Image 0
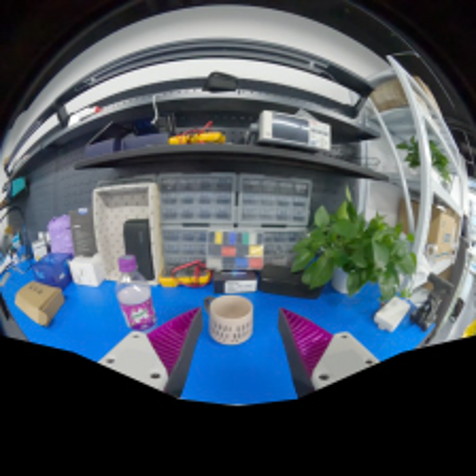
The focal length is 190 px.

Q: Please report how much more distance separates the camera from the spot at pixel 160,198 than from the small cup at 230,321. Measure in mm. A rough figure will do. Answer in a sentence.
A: The spot at pixel 160,198 is farther by 264 millimeters.
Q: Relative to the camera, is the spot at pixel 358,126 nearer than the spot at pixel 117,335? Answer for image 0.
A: No.
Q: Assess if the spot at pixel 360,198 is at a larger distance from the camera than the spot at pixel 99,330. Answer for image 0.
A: Yes.
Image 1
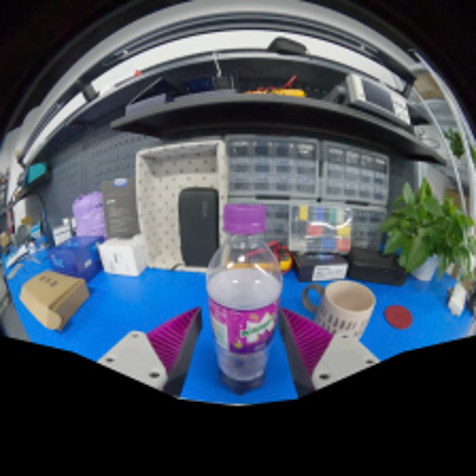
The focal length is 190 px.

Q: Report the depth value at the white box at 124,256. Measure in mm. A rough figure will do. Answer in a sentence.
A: I'd estimate 458 millimeters.
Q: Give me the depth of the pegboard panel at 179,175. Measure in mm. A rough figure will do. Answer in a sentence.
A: I'd say 501 millimeters.
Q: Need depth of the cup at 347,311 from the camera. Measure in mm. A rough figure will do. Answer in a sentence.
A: The depth is 212 millimeters.
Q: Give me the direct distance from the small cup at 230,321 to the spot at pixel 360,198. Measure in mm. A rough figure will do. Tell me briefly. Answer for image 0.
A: Around 916 millimeters, point to point.
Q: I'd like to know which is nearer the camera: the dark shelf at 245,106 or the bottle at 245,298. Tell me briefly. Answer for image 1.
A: the bottle
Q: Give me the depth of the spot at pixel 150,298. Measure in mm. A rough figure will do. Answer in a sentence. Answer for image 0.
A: I'd say 258 millimeters.
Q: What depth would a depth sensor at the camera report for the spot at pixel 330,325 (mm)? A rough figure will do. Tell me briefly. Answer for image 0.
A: Maybe 420 millimeters.
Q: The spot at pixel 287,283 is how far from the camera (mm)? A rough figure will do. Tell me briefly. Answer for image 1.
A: Estimated at 450 millimeters.
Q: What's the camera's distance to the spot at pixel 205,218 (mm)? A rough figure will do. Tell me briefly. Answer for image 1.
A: About 458 millimeters from the camera.
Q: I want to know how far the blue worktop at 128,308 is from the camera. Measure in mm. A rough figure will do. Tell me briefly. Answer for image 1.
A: 337 millimeters or so.
